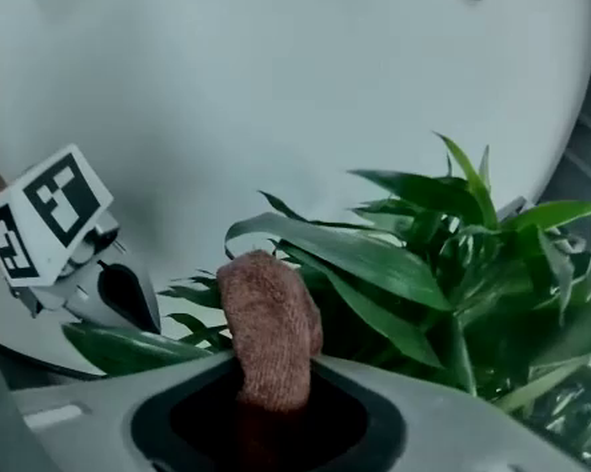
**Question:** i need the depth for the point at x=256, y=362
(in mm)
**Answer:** 76 mm

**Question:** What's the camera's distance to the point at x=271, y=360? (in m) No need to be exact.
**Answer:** 0.08 m

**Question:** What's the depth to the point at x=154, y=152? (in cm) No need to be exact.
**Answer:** 21 cm

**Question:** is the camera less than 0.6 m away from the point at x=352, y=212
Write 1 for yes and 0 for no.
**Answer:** 1

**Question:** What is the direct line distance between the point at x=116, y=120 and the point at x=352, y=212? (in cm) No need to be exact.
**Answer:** 42 cm

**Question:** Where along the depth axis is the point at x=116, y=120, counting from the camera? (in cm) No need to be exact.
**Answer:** 17 cm

